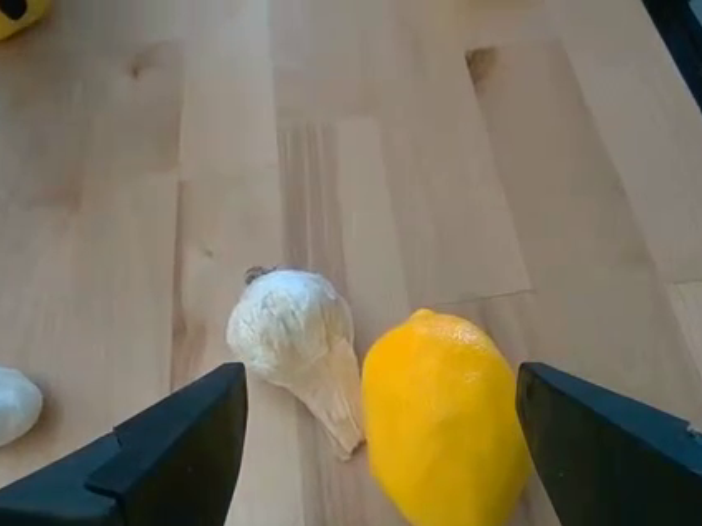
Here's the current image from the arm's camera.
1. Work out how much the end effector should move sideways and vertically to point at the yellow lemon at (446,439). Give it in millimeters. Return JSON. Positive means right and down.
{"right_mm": 19, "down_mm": 25}
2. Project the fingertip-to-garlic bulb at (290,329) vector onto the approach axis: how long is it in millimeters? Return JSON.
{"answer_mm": 57}
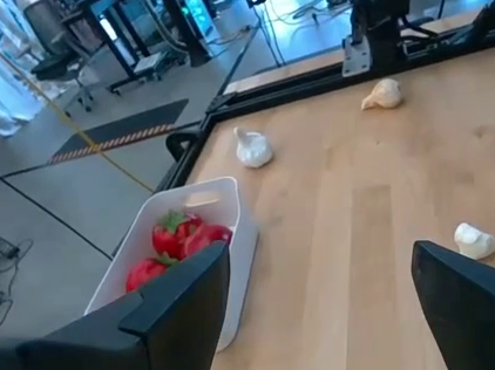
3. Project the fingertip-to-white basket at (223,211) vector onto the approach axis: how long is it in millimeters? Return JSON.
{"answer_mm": 362}
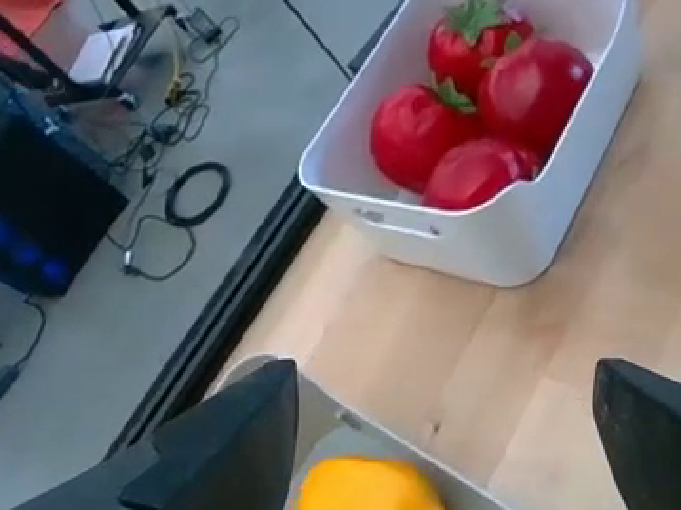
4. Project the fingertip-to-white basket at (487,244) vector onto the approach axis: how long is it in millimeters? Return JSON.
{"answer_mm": 199}
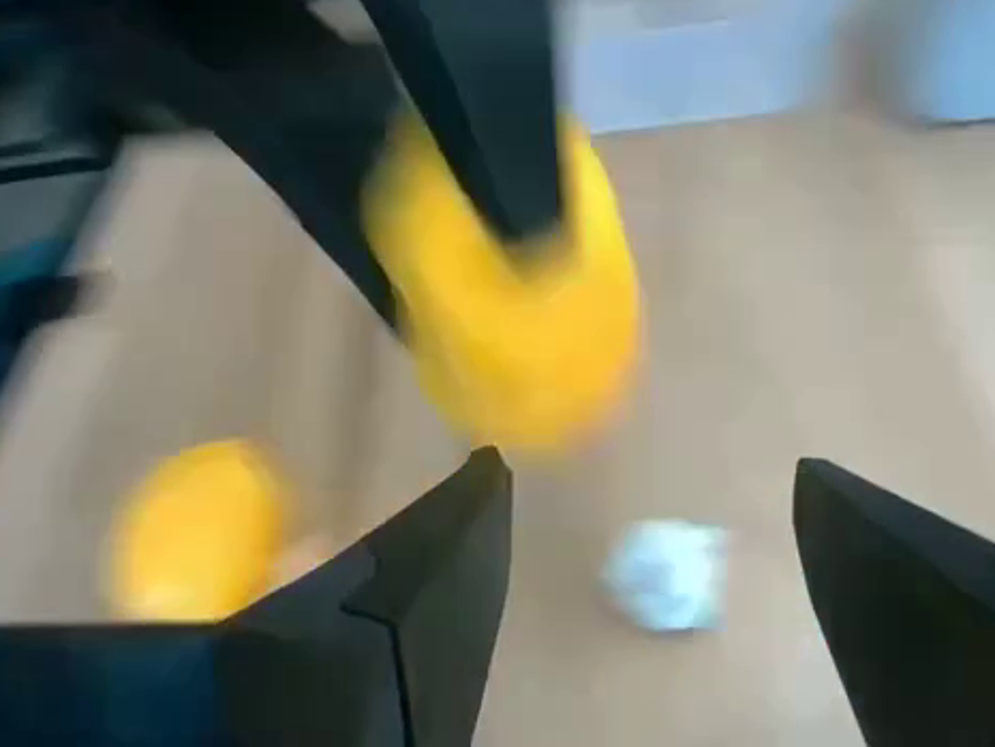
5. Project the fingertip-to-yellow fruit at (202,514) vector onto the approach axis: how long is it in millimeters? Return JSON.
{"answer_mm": 99}
